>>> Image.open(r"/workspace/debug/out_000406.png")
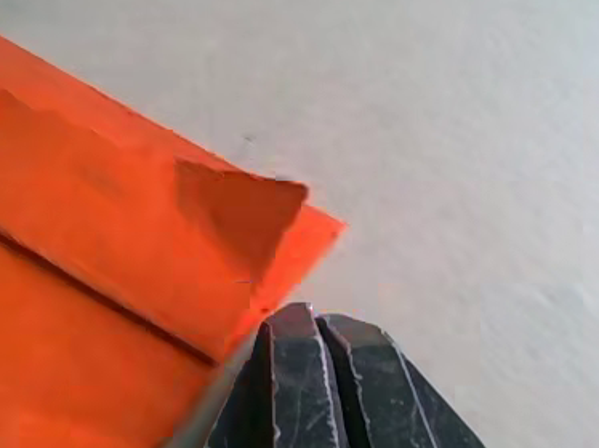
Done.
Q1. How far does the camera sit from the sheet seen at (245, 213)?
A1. 0.117 metres

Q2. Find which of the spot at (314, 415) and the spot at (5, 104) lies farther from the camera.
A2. the spot at (5, 104)

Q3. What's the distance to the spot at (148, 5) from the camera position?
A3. 0.170 metres

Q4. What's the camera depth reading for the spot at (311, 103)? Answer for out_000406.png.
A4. 0.146 metres

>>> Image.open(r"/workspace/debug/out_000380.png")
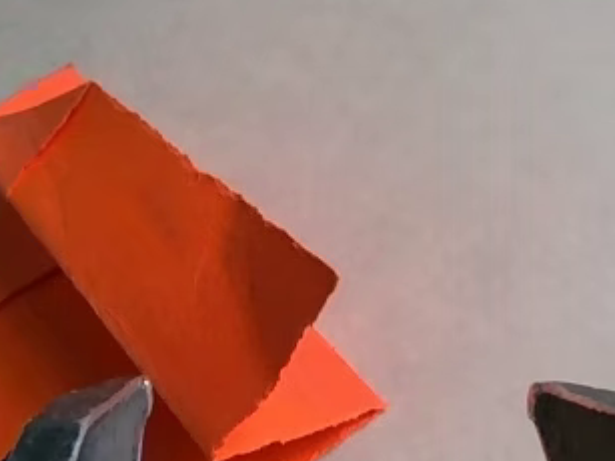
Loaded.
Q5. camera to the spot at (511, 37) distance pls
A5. 0.206 metres

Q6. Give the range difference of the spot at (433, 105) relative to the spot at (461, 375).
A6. 0.049 metres

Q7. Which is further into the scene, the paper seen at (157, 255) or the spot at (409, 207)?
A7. the spot at (409, 207)

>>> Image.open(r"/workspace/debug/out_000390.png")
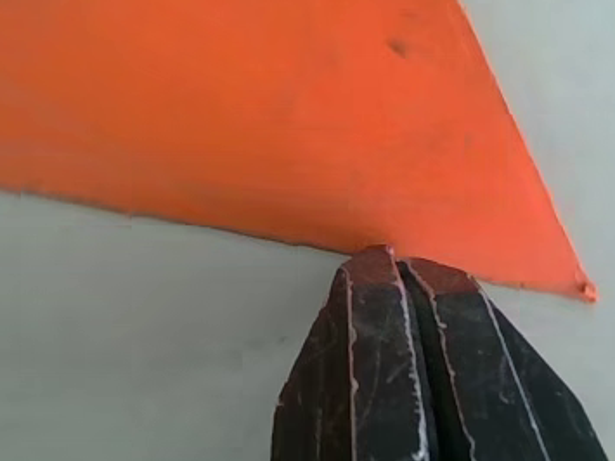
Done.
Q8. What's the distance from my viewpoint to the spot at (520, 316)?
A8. 0.104 metres

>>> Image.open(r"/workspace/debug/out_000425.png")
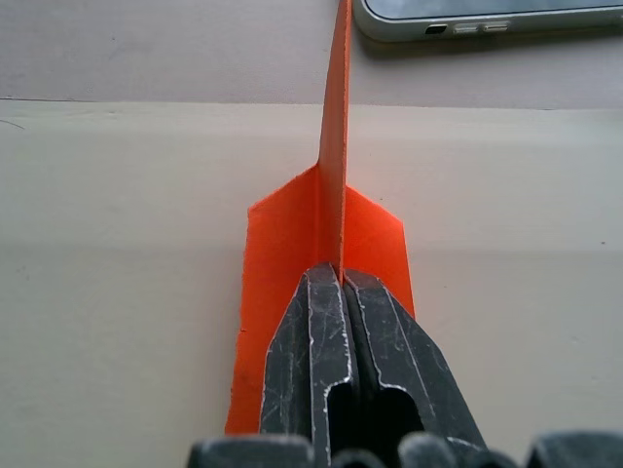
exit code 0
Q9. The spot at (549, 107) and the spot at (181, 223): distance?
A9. 0.159 metres

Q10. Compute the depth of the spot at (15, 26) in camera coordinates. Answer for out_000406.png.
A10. 0.161 metres

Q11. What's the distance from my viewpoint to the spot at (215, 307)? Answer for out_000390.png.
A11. 0.092 metres

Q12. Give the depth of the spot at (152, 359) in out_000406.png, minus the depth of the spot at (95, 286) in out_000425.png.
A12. -0.023 metres

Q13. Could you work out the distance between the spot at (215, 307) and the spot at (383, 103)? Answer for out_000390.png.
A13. 0.042 metres

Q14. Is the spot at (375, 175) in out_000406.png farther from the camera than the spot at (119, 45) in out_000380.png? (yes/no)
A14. no

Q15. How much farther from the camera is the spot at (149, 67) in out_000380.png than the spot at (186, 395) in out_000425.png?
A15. 0.110 metres

